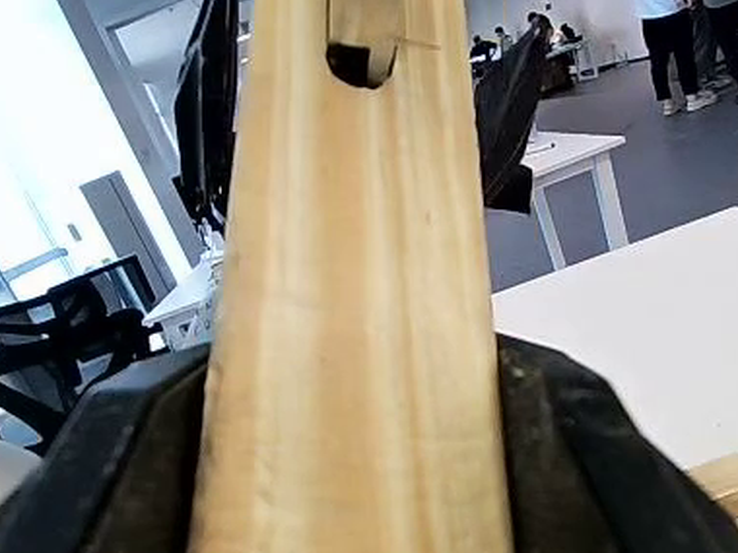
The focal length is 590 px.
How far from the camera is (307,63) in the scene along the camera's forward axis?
0.274 feet

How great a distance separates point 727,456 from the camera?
0.373 metres

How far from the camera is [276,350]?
0.239 feet

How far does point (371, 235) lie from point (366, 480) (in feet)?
0.101

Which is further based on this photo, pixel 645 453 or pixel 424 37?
pixel 424 37

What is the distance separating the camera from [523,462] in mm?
69

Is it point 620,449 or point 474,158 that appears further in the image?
point 474,158

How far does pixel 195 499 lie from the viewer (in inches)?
2.77

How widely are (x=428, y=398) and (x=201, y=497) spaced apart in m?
0.030

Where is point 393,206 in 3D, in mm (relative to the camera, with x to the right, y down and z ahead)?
(3, -9, 80)

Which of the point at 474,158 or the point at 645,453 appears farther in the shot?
the point at 474,158

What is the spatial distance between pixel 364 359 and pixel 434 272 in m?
0.015

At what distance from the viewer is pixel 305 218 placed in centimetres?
7.8

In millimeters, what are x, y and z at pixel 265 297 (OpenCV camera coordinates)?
(-13, 3, 75)

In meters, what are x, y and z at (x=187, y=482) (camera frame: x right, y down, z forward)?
(-0.022, 0.025, 0.071)

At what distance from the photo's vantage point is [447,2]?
9.4 centimetres

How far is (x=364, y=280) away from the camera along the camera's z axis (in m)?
0.076

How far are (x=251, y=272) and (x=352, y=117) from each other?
2.6 cm

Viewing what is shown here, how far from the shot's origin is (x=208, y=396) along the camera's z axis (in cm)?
7.5

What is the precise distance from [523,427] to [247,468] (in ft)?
0.109
